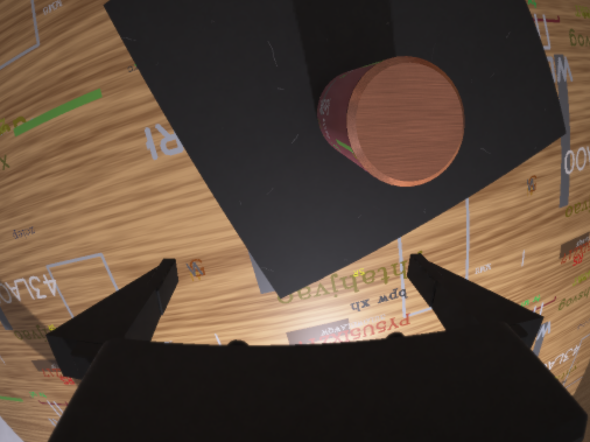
> How far back from the lens is the can at (394, 119)? [cm]
16.8 centimeters
> What distance is point (138, 174) from the camera at? [cm]
27.3 centimeters
> Estimate the camera's range to point (219, 68). [cm]
24.9 centimeters
> Which has the lower depth value, point (483, 273) or point (150, 248)?
point (150, 248)
> Estimate depth: point (341, 240). [cm]
31.2 centimeters
> How much more distant than point (137, 13) is point (205, 253)? [cm]
8.2 centimeters
> I'd like to know the distance between the can at (394, 119) and point (341, 240). [cm]
16.1 centimeters
